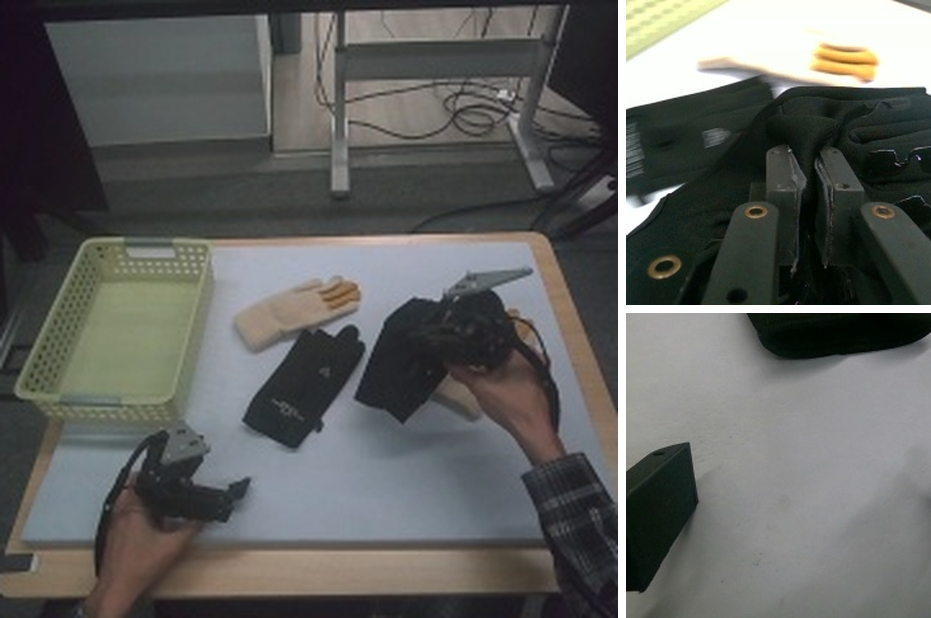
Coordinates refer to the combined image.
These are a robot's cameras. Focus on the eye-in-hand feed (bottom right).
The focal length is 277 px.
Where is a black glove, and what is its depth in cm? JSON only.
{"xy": [841, 331], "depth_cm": 13.4}
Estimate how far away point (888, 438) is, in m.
0.11
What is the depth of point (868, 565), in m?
0.09
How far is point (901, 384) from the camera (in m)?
0.13
